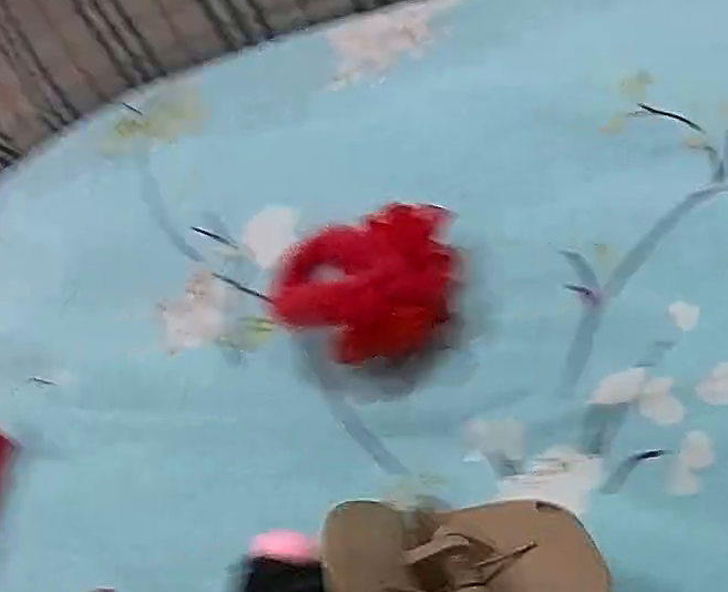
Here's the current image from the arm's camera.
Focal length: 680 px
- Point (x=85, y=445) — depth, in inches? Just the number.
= 10.9
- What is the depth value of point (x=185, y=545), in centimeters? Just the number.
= 21.6
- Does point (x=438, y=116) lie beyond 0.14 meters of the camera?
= yes
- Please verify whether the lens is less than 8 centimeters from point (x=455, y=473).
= no
